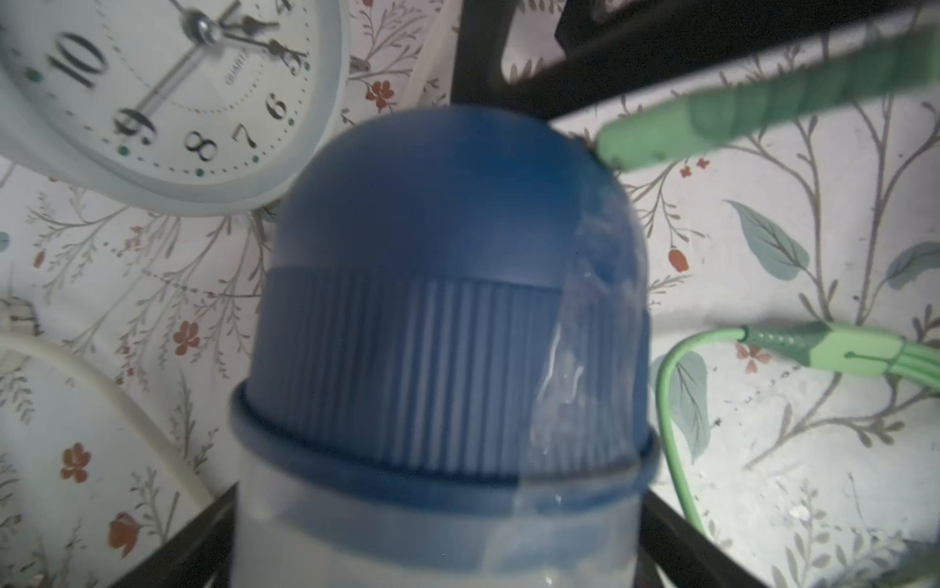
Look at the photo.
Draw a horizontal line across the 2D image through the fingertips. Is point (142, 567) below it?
yes

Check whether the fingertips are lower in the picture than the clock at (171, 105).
yes

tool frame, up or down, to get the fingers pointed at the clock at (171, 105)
up

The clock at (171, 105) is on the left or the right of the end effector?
left

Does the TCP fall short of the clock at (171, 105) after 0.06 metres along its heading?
no

